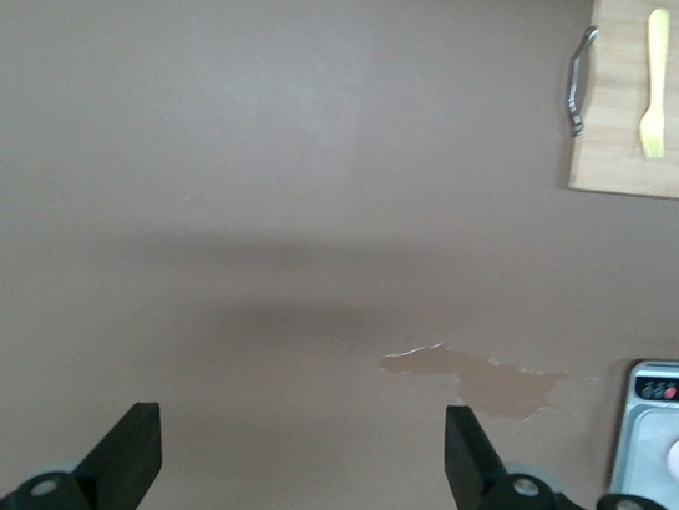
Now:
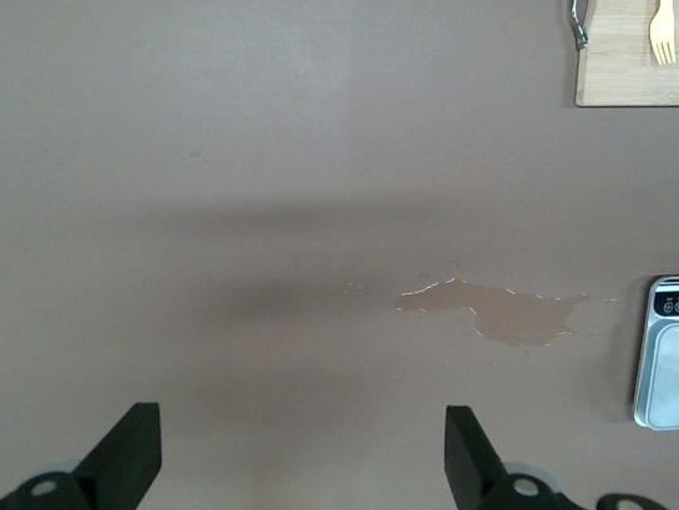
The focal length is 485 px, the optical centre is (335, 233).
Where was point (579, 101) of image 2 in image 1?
[572, 184]
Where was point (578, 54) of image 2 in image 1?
[573, 140]
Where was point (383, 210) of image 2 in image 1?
[375, 270]
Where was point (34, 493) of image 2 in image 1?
on the gripper
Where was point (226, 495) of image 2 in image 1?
out of view
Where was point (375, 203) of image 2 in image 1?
[369, 263]
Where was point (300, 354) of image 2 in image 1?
[280, 407]
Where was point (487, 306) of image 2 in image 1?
[470, 374]
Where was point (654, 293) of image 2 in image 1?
[635, 377]
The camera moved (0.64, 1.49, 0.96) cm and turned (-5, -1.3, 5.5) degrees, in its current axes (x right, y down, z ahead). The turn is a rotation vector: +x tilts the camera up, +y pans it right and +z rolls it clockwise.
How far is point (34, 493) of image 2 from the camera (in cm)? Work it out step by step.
Same point in image 1: it moves with the camera, so can't triangulate
Depth ≈ 10.1 cm
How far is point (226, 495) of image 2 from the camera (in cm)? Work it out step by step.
Same point in image 1: out of view, so can't triangulate
Depth ≈ 60.9 cm
